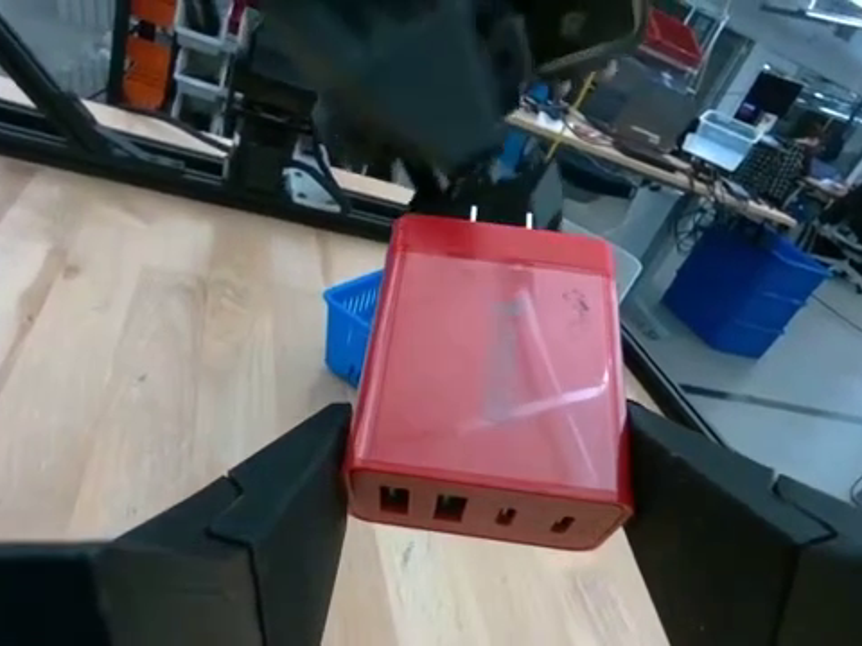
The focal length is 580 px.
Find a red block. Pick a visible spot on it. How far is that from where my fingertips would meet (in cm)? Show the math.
Where the fingertips would meet: at (477, 424), depth ≈ 10.9 cm
Red block: at (487, 454), depth ≈ 9.1 cm
Forward = object depth - fingertip depth = 9.1 - 10.9 = -1.8 cm
Right of the fingertips ≈ 0.0 cm
Down from the fingertips ≈ 0.2 cm
Total distance = √(forward² + right² + down²) = √((-1.8)² + 0.0² + 0.2²) = 1.8 cm
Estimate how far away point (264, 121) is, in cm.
52.0
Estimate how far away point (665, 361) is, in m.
2.78
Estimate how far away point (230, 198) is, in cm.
53.2
